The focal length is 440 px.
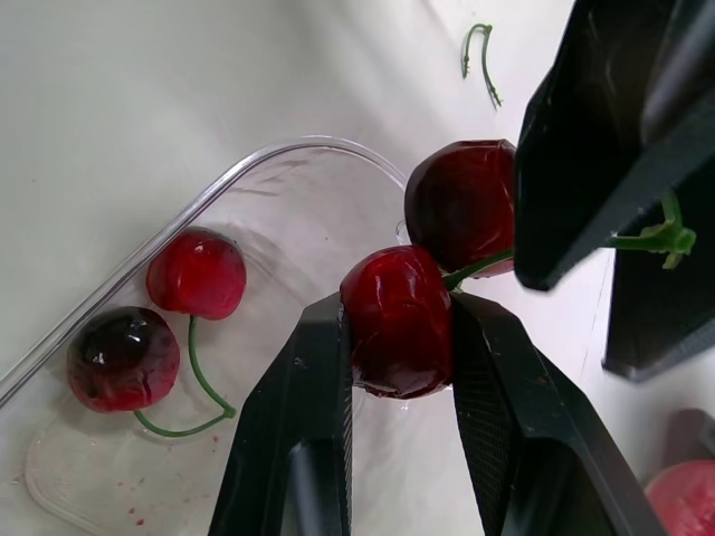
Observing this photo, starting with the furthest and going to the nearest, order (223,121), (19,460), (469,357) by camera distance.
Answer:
(223,121) → (19,460) → (469,357)

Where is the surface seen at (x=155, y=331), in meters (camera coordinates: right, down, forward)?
(-0.062, 0.019, 0.134)

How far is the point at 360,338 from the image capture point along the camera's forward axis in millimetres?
83

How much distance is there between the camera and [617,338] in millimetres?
73

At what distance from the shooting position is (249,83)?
0.18 metres

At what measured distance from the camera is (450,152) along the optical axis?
9.2cm

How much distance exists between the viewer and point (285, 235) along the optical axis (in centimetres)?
18.4

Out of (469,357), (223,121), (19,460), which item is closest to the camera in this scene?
(469,357)

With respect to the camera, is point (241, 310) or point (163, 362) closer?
point (163, 362)

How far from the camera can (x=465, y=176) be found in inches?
3.53

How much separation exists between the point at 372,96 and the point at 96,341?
0.528ft

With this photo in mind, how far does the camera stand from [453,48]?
25.2 cm

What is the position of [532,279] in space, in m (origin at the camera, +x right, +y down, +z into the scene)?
(0.027, 0.002, 0.068)

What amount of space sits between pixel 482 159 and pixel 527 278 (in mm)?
32

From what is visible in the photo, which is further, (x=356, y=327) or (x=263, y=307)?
(x=263, y=307)

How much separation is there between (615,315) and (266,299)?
0.434 feet

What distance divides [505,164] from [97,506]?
15.8cm

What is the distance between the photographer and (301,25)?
192 millimetres

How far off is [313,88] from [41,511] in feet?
0.60

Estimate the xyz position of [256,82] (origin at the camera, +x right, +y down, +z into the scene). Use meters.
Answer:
(-0.042, -0.076, 0.179)

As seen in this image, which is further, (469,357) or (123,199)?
(123,199)

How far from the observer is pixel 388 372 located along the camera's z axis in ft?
0.28

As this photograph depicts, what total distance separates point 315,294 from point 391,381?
109mm
